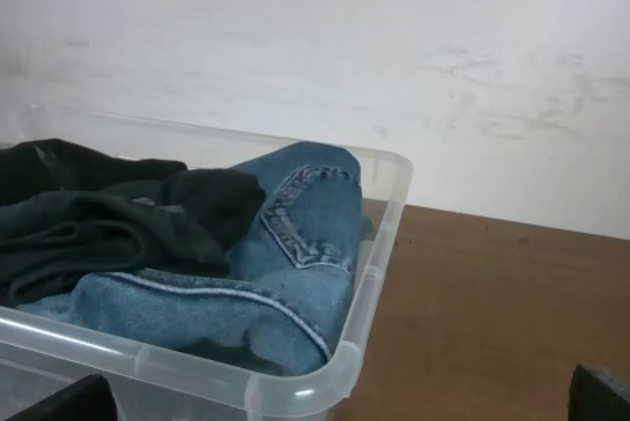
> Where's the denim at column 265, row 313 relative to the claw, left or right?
Left
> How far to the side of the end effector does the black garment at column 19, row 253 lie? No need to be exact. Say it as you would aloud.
One hundred twenty-nine millimetres to the left
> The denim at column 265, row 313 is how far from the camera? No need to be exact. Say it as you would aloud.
One hundred sixty-nine millimetres
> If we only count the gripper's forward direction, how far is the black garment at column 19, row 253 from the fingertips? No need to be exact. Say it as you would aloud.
Ninety-two millimetres
